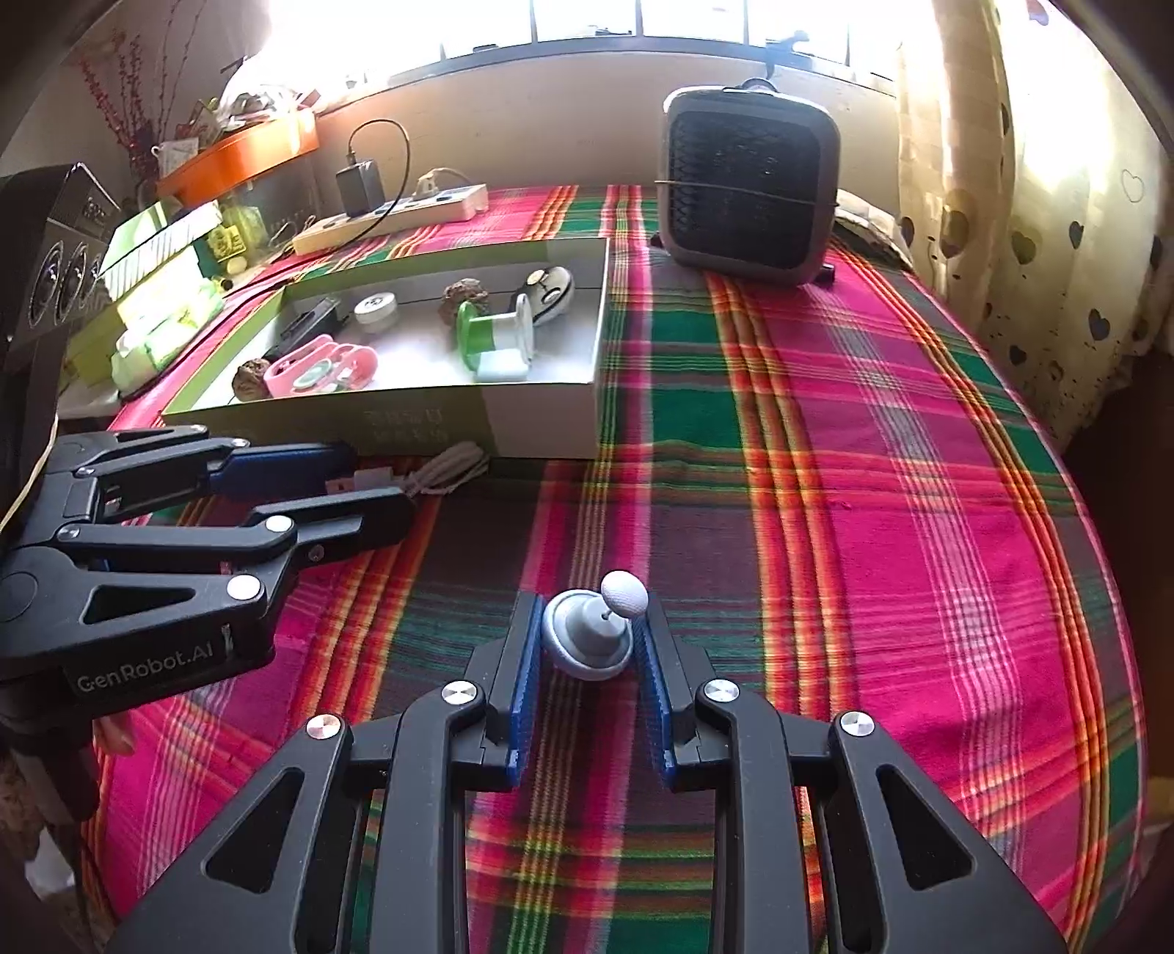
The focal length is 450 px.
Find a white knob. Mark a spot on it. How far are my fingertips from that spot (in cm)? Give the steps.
Where the fingertips would meet: pixel (587, 617), depth ≈ 12.9 cm
White knob: pixel (621, 591), depth ≈ 10.1 cm
Ahead = object depth - fingertip depth = 10.1 - 12.9 = -2.8 cm
Right of the fingertips ≈ 0.8 cm
Down from the fingertips ≈ -1.4 cm
Distance = √(ahead² + right² + down²) = √((-2.8)² + 0.8² + (-1.4)²) = 3.2 cm
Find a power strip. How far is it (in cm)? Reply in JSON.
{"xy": [462, 203], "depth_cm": 38.6}
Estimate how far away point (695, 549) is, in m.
0.141
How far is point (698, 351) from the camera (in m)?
0.211
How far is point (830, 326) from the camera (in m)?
0.228
